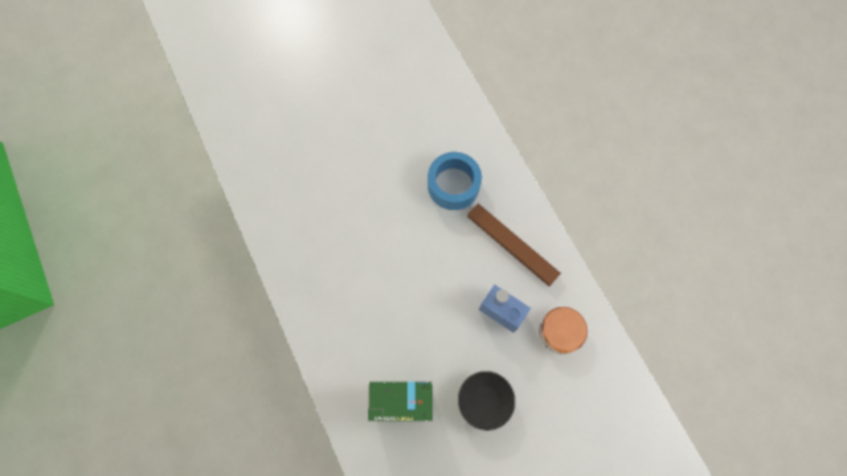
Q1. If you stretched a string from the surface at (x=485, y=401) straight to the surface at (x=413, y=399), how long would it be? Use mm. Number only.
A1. 213

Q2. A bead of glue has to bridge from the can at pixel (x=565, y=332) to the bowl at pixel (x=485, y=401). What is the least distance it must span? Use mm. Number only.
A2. 100

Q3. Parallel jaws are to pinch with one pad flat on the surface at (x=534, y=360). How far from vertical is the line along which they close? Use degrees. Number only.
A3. 0

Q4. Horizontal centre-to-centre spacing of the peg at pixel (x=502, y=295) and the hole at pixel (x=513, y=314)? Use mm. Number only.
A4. 35

